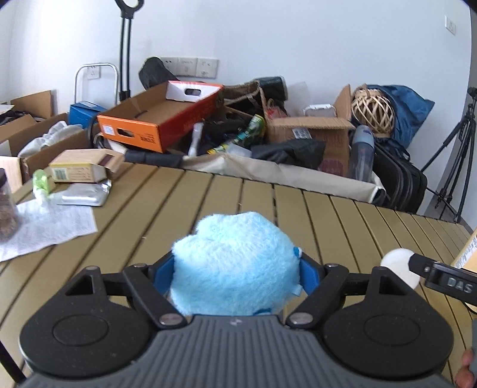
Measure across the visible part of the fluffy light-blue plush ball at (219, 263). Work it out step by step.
Real size ≈ 7.1 cm
Endpoints: (174, 263), (299, 263)
Size in the image = 299 - 174 = 125 px
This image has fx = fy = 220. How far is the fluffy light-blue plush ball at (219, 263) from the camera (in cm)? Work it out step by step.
Depth = focal length * real size / size in the image = 220 * 7.1 / 125 = 12.5 cm
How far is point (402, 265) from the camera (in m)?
0.21
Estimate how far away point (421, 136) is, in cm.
81.0
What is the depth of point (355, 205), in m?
0.42
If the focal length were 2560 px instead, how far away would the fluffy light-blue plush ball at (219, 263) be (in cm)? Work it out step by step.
Depth = focal length * real size / size in the image = 2560 * 7.1 / 125 = 145.4 cm
